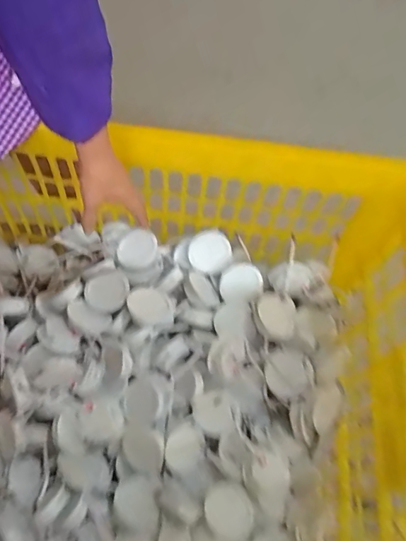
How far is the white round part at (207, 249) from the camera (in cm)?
74.3
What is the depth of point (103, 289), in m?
0.693
